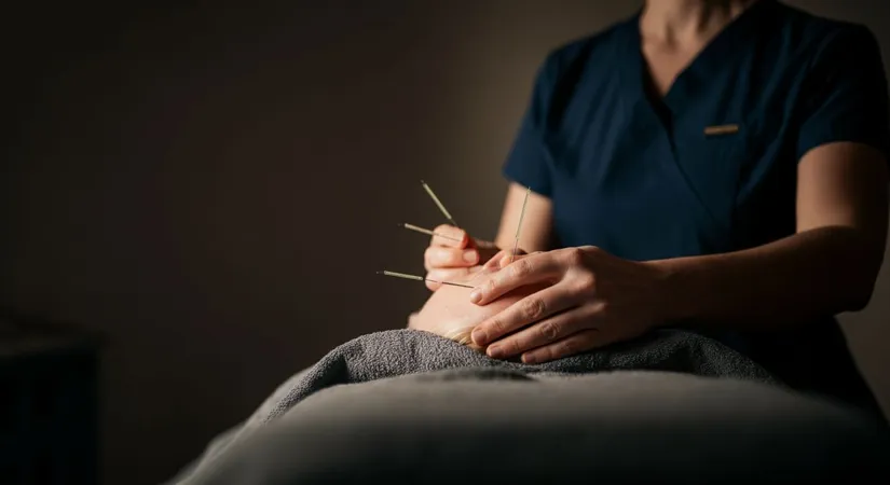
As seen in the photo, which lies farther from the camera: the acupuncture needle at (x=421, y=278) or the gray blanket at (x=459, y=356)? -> It would be the acupuncture needle.
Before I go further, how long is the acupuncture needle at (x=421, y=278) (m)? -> Around 0.095 meters long.
